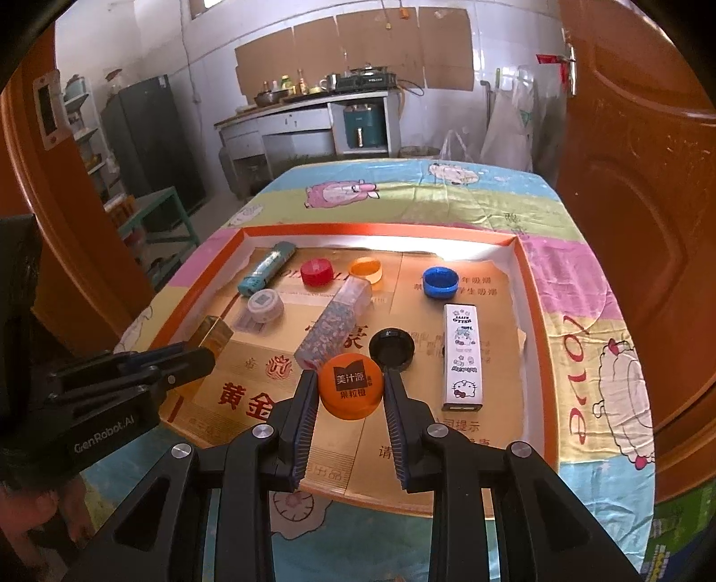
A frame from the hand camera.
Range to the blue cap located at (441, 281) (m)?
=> 0.222 meters
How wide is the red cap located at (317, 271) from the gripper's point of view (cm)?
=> 2.9 centimeters
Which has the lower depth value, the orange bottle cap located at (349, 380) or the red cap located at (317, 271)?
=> The orange bottle cap
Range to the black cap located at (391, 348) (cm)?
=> 18.2 centimeters
